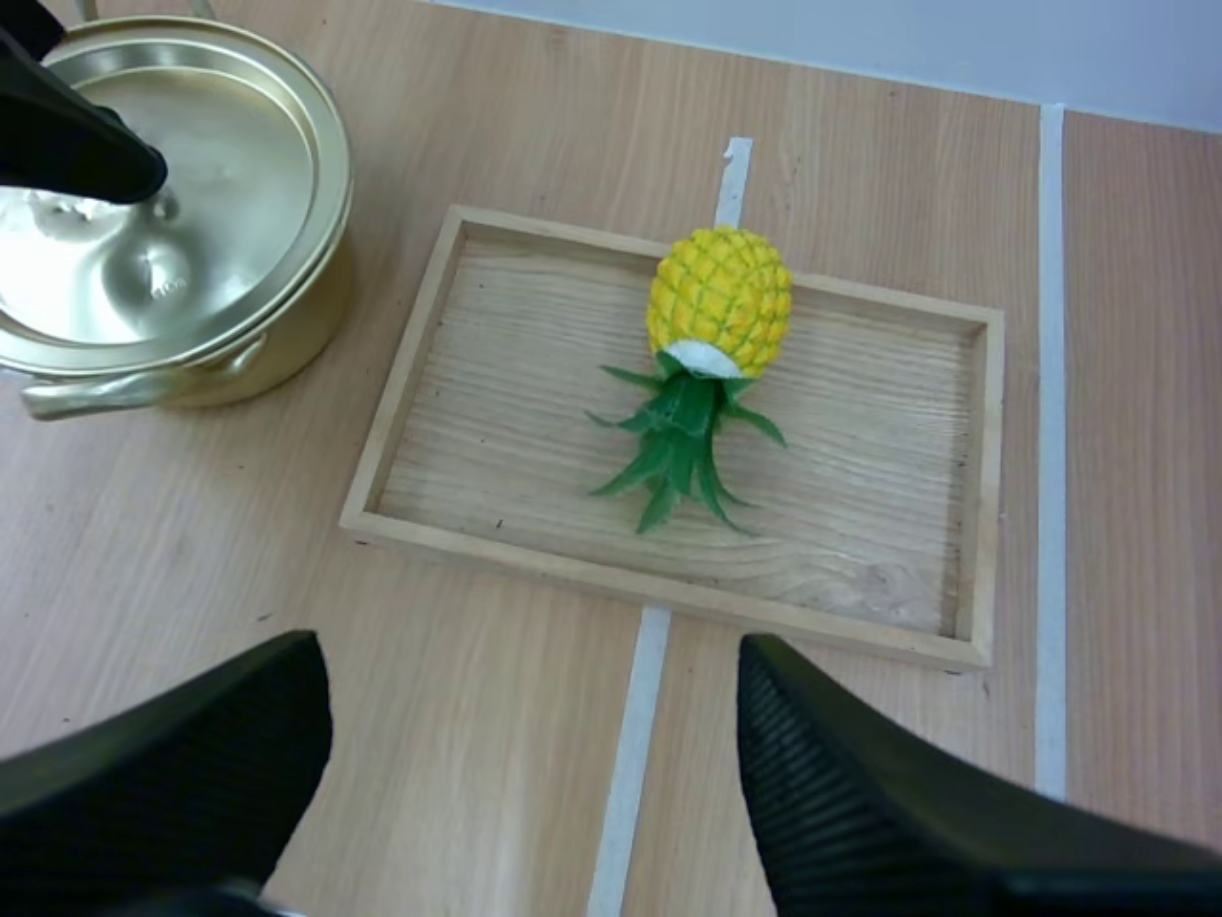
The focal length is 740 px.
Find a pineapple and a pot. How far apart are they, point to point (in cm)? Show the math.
Pineapple: at (718, 295), depth ≈ 28.5 cm
Pot: at (188, 297), depth ≈ 27.6 cm
Gap in the image plane ≈ 20.0 cm
Depth gap = 28.5 - 27.6 = 0.9 cm
Straight-line distance = √(gap in the image plane² + depth gap²) = √(20.0² + 0.9²) = 20.0 cm
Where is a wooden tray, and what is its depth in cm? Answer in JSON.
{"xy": [871, 554], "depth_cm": 31.2}
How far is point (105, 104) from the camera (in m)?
0.304
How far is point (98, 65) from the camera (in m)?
0.311
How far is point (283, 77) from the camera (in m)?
0.307
